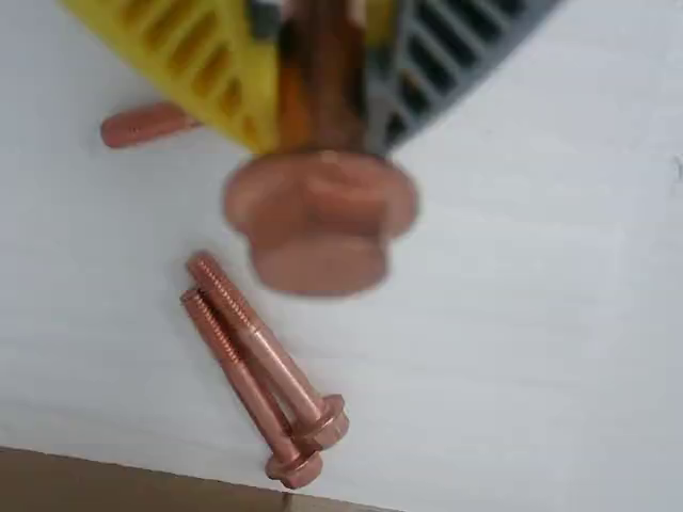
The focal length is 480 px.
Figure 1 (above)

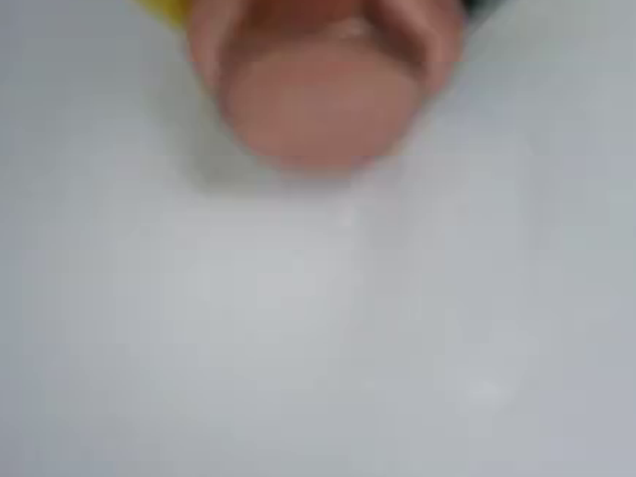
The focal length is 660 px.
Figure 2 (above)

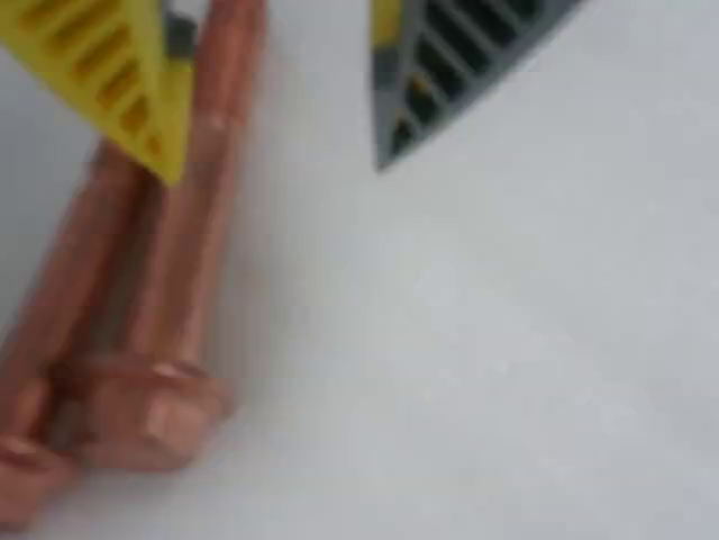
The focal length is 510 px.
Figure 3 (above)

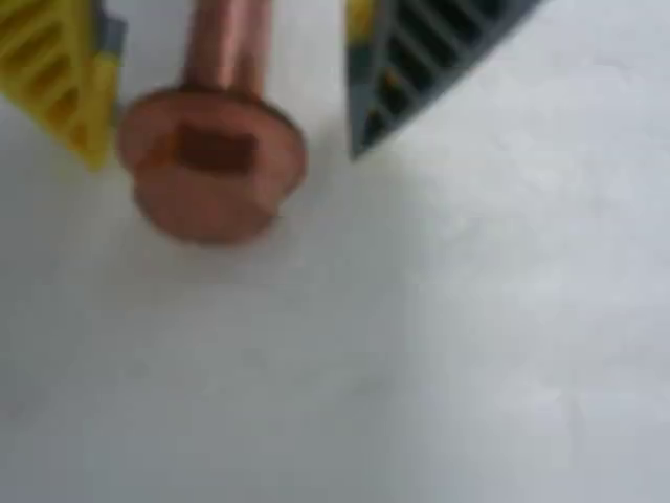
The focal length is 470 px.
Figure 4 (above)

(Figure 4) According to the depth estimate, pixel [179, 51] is 12.1 cm from the camera.
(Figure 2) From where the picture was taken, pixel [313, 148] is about 9.3 cm away.
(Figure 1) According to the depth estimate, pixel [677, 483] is 22.6 cm from the camera.
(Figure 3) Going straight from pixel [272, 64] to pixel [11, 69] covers 7.1 cm.
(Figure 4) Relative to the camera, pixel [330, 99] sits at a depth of 12.2 cm.
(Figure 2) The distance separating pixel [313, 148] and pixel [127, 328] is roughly 6.7 cm.
